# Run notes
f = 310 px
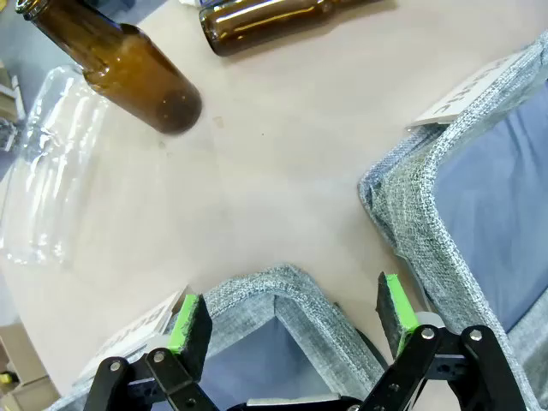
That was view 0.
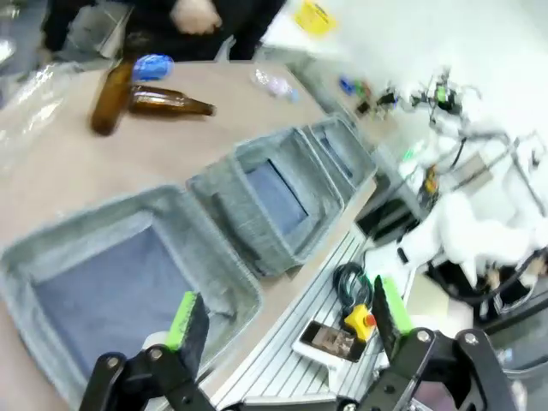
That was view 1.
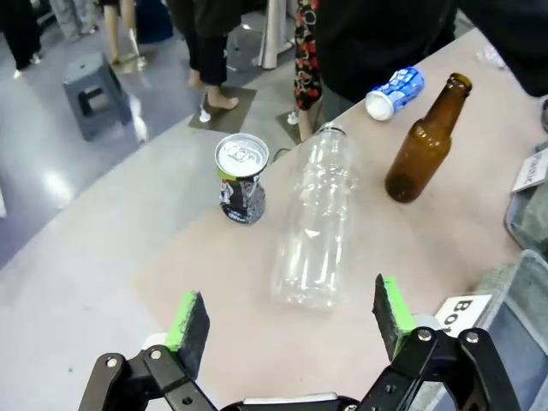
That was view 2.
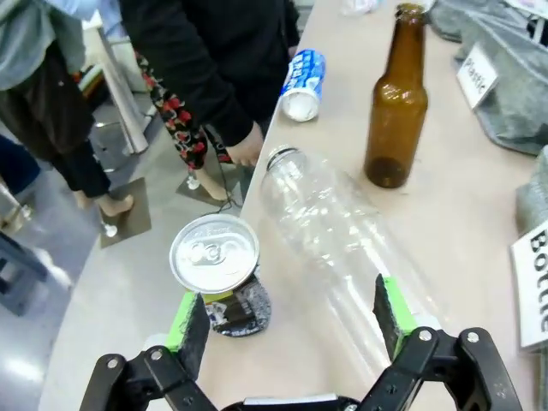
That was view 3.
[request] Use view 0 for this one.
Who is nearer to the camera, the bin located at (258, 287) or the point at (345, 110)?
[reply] I'd say the bin located at (258, 287).
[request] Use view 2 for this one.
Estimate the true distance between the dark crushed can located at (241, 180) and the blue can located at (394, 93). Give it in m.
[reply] They're about 0.302m apart.
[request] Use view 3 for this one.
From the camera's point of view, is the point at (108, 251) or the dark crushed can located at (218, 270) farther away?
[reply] The point at (108, 251), by depth.
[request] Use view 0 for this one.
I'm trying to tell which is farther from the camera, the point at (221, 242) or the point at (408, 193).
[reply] The point at (221, 242), by depth.
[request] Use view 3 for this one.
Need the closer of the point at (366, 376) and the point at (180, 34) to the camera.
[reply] Closer: the point at (366, 376)
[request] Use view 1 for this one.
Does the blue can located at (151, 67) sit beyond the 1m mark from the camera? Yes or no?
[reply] no
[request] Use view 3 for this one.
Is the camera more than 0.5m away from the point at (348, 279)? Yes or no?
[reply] no
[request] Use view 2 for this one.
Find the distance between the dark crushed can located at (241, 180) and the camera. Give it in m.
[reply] 0.294m or so.
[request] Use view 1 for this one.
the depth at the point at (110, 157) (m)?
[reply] The camera is 0.448m from the point at (110, 157).
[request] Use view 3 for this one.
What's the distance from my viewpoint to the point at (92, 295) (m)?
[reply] Somewhere near 1.236m.
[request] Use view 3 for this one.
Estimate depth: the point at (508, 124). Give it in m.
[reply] Estimated at 0.321m.
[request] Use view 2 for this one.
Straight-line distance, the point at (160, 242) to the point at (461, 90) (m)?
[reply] I get 1.281m.
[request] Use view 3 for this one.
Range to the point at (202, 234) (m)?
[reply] 0.180m from the camera.
